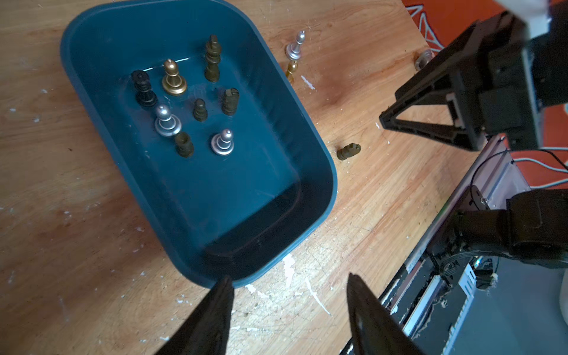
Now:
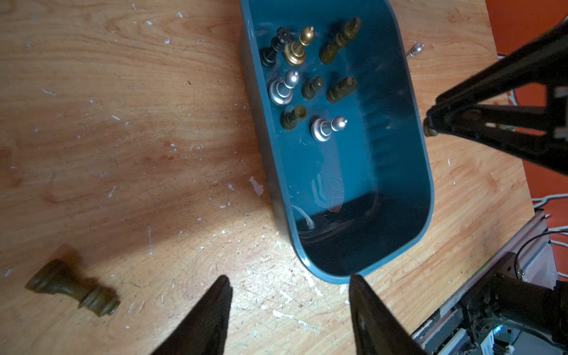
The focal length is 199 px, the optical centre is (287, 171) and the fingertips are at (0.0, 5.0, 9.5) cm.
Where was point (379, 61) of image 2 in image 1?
[256, 63]
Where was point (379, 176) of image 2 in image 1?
[297, 165]
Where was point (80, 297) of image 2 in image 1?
out of view
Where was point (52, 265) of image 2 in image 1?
out of view
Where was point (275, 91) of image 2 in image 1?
[159, 127]
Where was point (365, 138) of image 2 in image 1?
[274, 136]
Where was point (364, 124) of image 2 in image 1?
[269, 123]
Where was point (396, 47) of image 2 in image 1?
[261, 47]
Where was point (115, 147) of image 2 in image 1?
[4, 235]
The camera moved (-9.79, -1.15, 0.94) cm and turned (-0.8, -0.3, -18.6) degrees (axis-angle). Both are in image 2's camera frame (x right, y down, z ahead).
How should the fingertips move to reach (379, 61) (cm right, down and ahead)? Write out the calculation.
Same point in image 1: (256, 63)
Lens distortion: small
Corrected for the turn = (256, 63) rotated by (0.8, 0.3, 18.6) degrees = (294, 55)
Shift in x = 294 - 379 = -85 px
Pixels from centre = 294 - 287 = 7 px
Depth = (focal length * move right - pixels from centre * move ahead) / shift = (199 * (-9.79) - 7 * 0.94) / (-85) = (-1948.21 - 6.58) / (-85) = -1954.79 / (-85) = 23.0 cm
Right of the camera ≈ 10.6 cm
Down from the camera ≈ -11.9 cm
From the fingertips = (right, down, depth) - fingertips = (10.6, -11.9, 23.0) - (0.0, 5.0, 9.5) = (10.6, -16.9, 13.5) cm
Between the fingers? no
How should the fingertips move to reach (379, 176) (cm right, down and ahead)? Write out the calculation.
Same point in image 1: (297, 165)
Lens distortion: small
Corrected for the turn = (297, 165) rotated by (0.8, 0.3, 18.6) degrees = (300, 166)
Shift in x = 300 - 379 = -79 px
Pixels from centre = 300 - 287 = 13 px
Depth = (focal length * move right - pixels from centre * move ahead) / shift = (199 * (-9.79) - 13 * 0.94) / (-79) = (-1948.21 - 12.22) / (-79) = -1960.43 / (-79) = 24.8 cm
Right of the camera = (x - centre x) * depth / focal length = (379 - 287) * 24.8 / 199 = 11.5 cm
Down from the camera = (y - centre y) * depth / focal length = (176 - 171) * 24.8 / 199 = 0.6 cm
From the fingertips = (right, down, depth) - fingertips = (11.5, 0.6, 24.8) - (0.0, 5.0, 9.5) = (11.5, -4.4, 15.3) cm
Between the fingers? no
